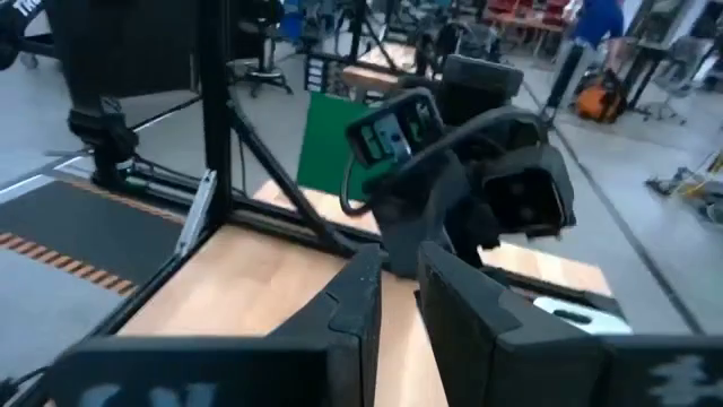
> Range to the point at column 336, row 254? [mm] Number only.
693
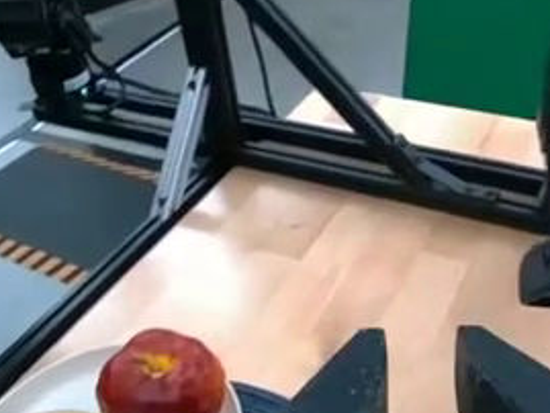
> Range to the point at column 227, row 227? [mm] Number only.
661
